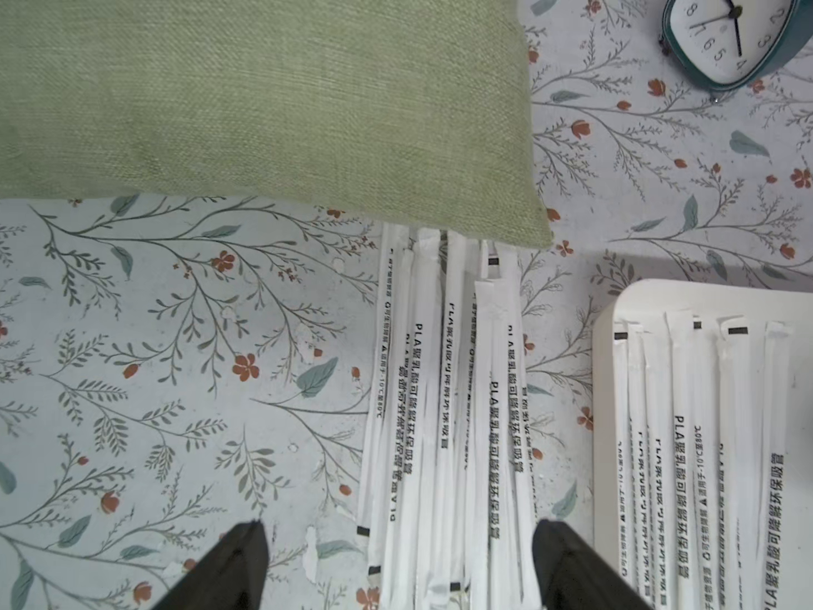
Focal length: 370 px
> how far forward along the gripper's pointing direction is the teal alarm clock relative to the finger tips
Give it in inches. Number only.
10.4
> Along the approach direction, how far is the floral cloth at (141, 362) past the fingertips? Give it in inches. Number only.
6.1
> How much up or down, in gripper terms, separates the jaws' aim from the teal alarm clock? Give it in inches.
up 5.6
> How far must I translate sideways so my jaws align with the floral cloth? Give it in inches.
left 7.2
